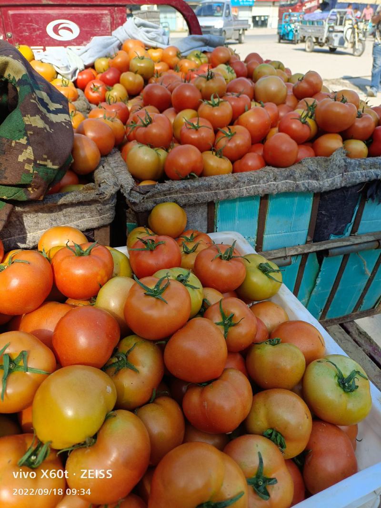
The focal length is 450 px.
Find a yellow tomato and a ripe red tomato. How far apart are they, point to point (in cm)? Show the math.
Yellow tomato: pixel (120, 263), depth ≈ 65.5 cm
Ripe red tomato: pixel (327, 457), depth ≈ 51.5 cm
Difference across the image ≈ 34.0 cm
Depth difference = 65.5 - 51.5 = 14.0 cm
Distance = √(difference across the image² + depth difference²) = √(34.0² + 14.0²) = 36.8 cm
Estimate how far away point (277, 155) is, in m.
0.88
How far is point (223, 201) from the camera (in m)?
0.84
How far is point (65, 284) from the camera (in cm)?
57.9
